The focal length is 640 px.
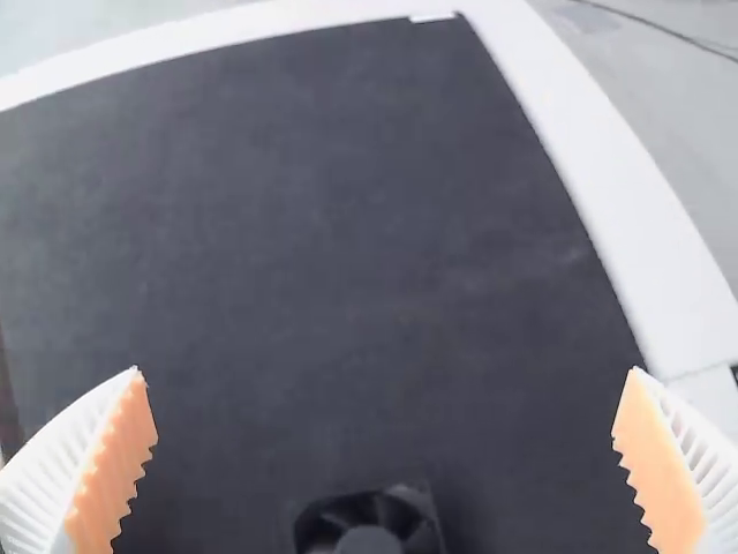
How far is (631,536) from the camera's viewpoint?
37.7 centimetres

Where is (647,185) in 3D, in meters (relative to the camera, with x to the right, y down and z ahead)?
(0.280, -0.110, 0.598)

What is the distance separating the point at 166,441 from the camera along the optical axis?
44.3 centimetres

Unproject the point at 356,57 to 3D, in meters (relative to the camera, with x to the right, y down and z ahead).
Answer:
(-0.027, -0.295, 0.755)

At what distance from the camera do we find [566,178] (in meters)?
0.608

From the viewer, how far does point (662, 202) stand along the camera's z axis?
1.913ft

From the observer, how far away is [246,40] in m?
0.808

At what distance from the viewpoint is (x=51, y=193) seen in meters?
0.633

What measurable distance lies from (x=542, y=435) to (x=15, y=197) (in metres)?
0.625

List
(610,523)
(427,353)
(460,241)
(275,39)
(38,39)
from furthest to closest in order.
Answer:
(38,39)
(275,39)
(460,241)
(427,353)
(610,523)

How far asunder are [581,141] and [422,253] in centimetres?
24.6

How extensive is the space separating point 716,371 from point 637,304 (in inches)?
3.82

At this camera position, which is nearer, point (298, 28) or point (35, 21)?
point (298, 28)

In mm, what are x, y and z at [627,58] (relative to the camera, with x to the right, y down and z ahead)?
(350, -326, 771)

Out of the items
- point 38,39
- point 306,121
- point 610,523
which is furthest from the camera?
point 38,39

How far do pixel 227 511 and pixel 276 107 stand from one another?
462 millimetres

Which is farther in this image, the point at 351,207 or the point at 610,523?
the point at 351,207

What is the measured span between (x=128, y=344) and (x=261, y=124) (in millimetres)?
300

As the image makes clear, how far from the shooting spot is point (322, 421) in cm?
45.0

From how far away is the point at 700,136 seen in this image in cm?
65.7

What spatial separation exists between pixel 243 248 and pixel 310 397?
0.166 m

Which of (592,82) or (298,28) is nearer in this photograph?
(592,82)

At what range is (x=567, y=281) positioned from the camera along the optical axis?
0.517 m
